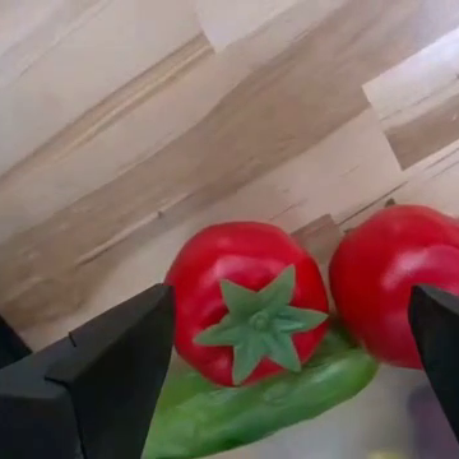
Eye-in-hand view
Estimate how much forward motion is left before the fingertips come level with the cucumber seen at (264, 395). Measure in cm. 6.3 centimetres
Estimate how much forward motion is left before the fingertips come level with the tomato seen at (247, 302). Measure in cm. 3.6 centimetres
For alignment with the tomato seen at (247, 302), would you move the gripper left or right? Left
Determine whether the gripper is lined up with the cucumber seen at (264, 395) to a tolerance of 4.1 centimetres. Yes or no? No
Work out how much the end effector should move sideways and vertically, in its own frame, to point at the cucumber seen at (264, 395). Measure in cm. 0.8 centimetres left / 8.6 centimetres down
